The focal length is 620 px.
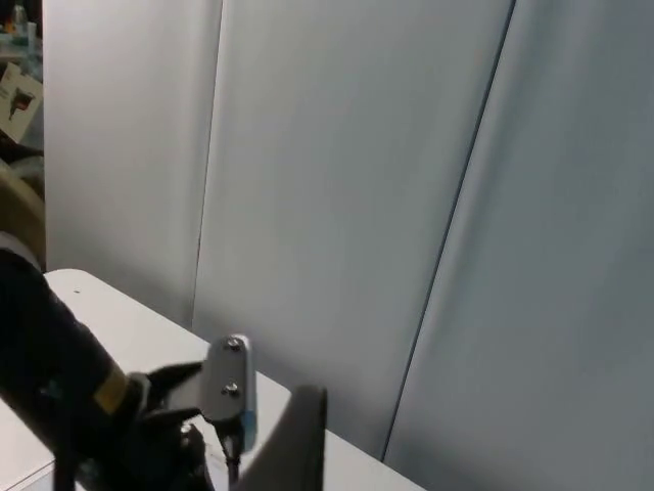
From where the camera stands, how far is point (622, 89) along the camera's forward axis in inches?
22.54

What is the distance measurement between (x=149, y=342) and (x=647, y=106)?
722 millimetres

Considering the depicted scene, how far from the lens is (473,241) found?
701 millimetres

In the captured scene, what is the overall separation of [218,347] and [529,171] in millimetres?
403

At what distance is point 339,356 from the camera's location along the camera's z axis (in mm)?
878

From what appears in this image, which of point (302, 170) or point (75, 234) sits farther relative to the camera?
point (75, 234)

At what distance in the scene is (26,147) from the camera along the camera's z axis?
219.3cm

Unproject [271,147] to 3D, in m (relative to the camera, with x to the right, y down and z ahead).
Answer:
(-0.074, -0.155, 0.833)

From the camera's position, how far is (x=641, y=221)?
595 mm

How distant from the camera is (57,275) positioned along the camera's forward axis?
1065 mm

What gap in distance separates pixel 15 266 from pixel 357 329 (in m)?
0.592

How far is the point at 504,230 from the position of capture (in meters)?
0.675

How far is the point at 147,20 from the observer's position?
895mm

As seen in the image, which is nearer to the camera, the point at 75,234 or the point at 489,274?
the point at 489,274

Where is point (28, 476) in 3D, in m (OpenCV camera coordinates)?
(-0.322, 0.229, 0.678)

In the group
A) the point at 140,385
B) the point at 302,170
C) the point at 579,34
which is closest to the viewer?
the point at 140,385

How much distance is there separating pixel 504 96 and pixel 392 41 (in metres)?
0.141

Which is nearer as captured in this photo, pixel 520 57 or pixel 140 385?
pixel 140 385

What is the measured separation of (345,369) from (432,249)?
0.242 metres

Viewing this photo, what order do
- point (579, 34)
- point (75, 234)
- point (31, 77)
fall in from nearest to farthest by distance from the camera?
point (579, 34), point (75, 234), point (31, 77)

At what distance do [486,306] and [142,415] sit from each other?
0.468 meters

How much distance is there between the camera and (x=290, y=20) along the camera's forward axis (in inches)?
29.87

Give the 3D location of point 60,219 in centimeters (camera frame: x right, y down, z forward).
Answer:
(-50.2, -8.4, 118.7)
